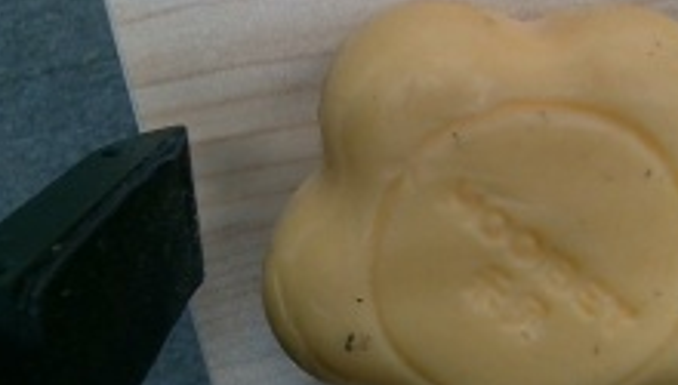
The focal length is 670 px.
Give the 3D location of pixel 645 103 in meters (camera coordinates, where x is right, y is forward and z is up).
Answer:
(0.034, 0.070, 0.010)

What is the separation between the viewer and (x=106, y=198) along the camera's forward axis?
0.254ft

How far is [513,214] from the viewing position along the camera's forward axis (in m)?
0.07

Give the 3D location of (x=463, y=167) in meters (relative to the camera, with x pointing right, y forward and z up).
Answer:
(0.014, 0.073, 0.003)

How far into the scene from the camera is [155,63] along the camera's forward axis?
110mm

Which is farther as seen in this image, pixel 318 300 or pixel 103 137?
pixel 103 137

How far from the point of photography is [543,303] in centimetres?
7.6

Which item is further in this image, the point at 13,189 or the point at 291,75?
the point at 13,189

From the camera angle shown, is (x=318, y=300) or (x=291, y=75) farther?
(x=291, y=75)

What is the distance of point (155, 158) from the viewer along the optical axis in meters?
0.09

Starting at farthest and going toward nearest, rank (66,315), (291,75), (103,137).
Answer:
(103,137), (291,75), (66,315)

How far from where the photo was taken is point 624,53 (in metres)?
0.07

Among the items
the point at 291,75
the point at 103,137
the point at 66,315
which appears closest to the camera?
the point at 66,315

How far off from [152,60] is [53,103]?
754 millimetres

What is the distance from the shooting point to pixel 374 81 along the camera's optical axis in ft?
0.25

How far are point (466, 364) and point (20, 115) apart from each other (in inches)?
32.69

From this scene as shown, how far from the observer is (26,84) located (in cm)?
80.3

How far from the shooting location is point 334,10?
4.12 inches

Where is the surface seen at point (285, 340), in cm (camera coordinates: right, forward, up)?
(-0.6, 8.5, -1.8)

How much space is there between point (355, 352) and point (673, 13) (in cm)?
7.1

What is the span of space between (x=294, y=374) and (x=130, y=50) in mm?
61

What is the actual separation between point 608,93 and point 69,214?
5.9 cm
